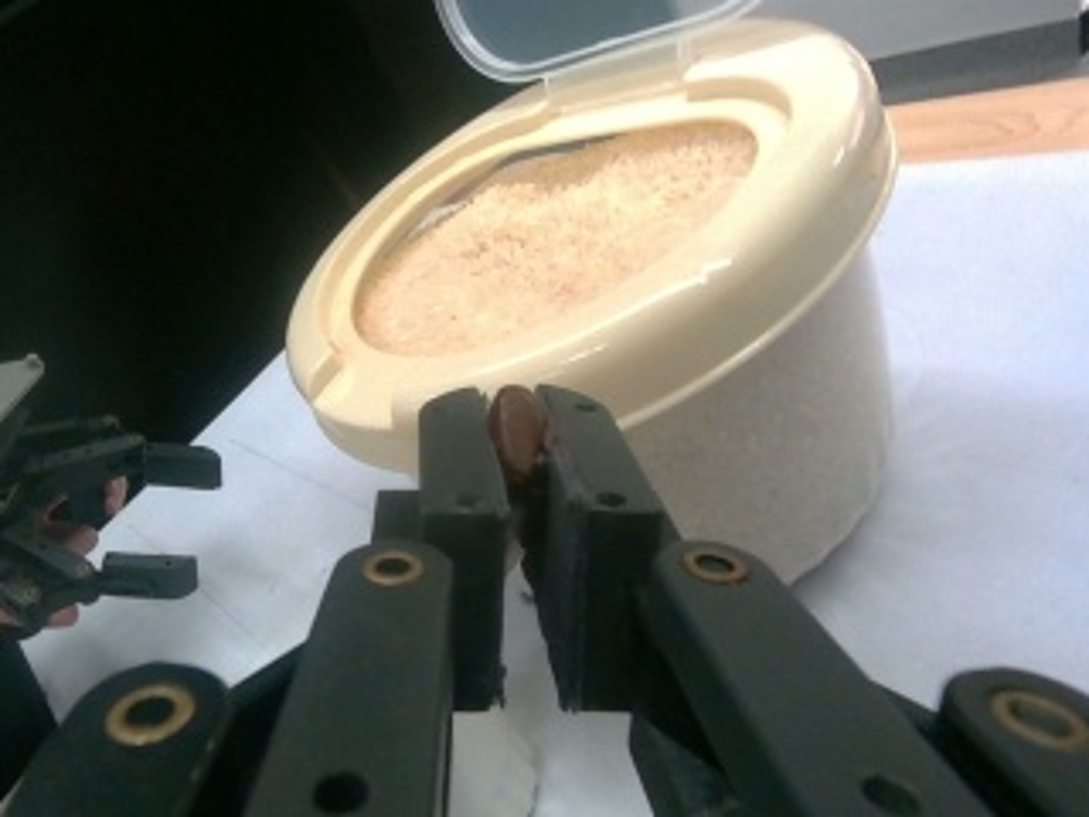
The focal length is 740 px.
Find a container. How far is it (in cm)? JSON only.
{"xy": [719, 331], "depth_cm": 16.7}
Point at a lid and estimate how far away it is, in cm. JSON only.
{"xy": [518, 39], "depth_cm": 29.5}
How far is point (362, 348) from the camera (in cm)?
23.3
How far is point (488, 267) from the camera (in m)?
0.261
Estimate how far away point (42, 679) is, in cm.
46.8
